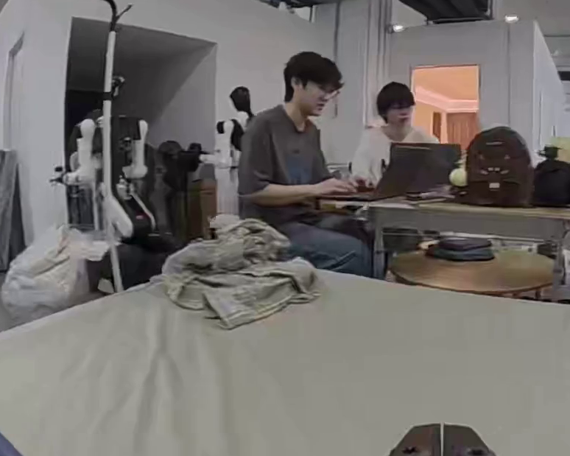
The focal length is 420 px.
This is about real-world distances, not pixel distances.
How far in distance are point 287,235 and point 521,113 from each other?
515.3 centimetres

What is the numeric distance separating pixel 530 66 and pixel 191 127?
4.763m

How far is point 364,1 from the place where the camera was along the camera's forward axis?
577.9cm

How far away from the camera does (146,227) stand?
2957 millimetres

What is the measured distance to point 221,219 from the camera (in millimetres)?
3980

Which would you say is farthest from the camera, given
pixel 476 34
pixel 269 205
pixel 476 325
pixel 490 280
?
pixel 476 34

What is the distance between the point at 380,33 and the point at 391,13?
0.500 meters

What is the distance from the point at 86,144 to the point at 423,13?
4.961 m

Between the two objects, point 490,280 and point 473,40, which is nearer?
point 490,280

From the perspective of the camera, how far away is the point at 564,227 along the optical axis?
1155 mm

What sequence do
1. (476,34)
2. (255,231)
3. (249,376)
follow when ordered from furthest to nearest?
1. (476,34)
2. (255,231)
3. (249,376)

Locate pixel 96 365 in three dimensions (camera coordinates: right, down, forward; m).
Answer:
(-0.321, 0.209, 0.637)

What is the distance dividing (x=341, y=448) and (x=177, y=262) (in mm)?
703

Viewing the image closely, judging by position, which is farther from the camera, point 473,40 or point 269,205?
point 473,40

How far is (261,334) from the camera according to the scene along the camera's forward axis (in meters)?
0.745

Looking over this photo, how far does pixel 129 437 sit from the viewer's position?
45.7 centimetres

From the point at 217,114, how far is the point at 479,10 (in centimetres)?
395.2

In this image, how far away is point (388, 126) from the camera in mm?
2214

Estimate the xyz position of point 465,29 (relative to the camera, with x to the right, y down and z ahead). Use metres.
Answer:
(2.506, -3.074, 5.461)

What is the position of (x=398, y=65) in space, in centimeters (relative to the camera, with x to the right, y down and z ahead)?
(164.1, -259.1, 615.1)

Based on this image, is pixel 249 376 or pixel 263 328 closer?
pixel 249 376

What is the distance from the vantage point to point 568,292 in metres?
1.255

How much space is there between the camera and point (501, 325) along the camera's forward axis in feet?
2.276
